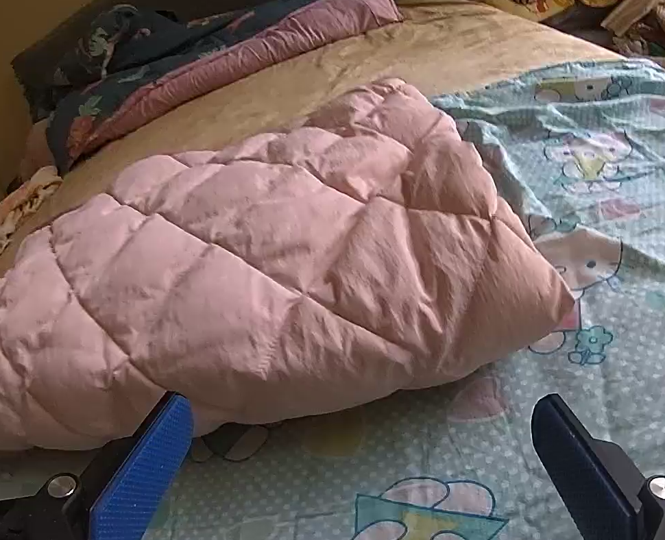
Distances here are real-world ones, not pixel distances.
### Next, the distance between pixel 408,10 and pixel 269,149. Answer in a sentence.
As the crow flies, pixel 408,10 to pixel 269,149 is 111.4 centimetres.

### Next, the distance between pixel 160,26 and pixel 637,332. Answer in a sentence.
As the crow flies, pixel 160,26 to pixel 637,332 is 183.1 centimetres.

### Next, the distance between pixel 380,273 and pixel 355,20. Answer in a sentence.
As the crow flies, pixel 380,273 to pixel 355,20 is 109.5 centimetres.

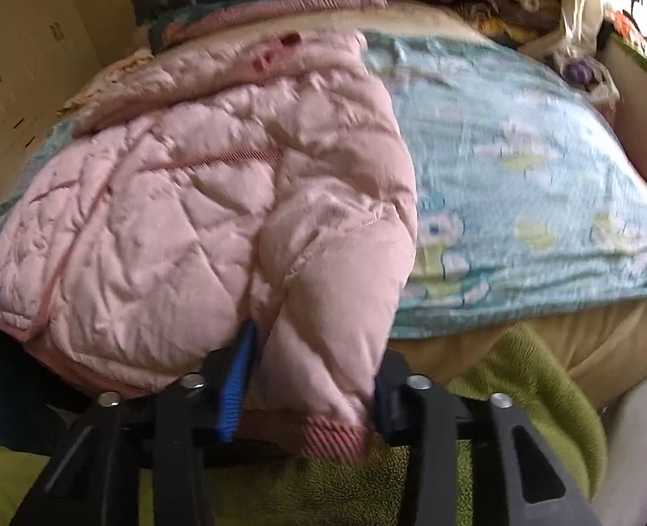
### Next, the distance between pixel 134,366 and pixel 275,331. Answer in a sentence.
As the crow flies, pixel 134,366 to pixel 275,331 is 9.7 centimetres.

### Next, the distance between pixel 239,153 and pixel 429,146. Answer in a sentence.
As the crow flies, pixel 239,153 to pixel 429,146 is 15.5 centimetres.

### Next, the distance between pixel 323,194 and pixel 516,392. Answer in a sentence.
As the crow flies, pixel 323,194 to pixel 516,392 is 13.8 centimetres.

